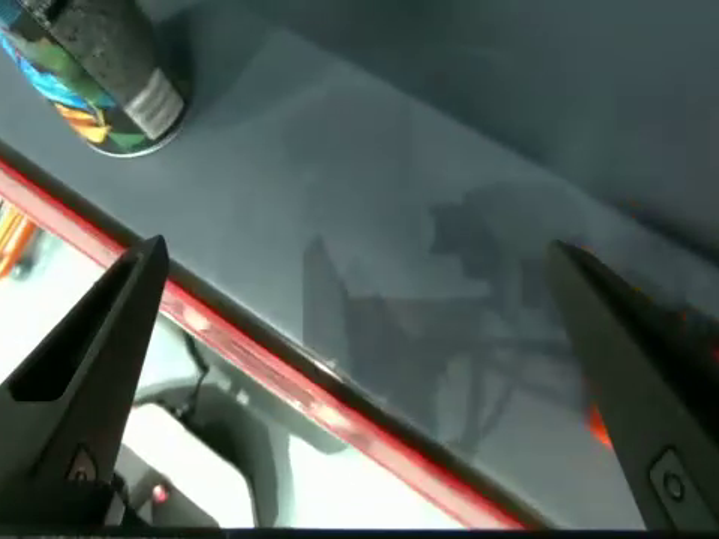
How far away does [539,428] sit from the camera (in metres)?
0.240

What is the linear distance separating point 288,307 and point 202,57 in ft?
0.514

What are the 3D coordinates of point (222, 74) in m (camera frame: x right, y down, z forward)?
(-0.080, -0.113, 0.274)

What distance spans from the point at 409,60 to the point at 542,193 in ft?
0.346

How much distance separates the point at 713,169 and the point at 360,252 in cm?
19.2

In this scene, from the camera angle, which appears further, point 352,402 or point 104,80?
point 352,402

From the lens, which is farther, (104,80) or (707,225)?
(707,225)

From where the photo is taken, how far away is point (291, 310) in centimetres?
24.8

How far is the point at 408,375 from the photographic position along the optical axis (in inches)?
9.58

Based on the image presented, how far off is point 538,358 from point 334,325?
0.335 feet

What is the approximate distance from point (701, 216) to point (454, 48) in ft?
0.520

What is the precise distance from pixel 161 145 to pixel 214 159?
1.24 inches

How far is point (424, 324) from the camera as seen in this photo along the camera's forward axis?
0.814 feet

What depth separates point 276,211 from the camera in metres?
0.258

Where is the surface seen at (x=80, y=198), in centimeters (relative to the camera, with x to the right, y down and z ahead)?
(-15.5, -3.9, 25.6)

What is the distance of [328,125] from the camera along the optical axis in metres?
0.268

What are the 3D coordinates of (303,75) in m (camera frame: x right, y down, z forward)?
(-0.033, -0.111, 0.275)

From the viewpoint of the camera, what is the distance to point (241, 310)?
248 mm

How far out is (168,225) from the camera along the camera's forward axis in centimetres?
25.4

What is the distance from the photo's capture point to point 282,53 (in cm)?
27.8
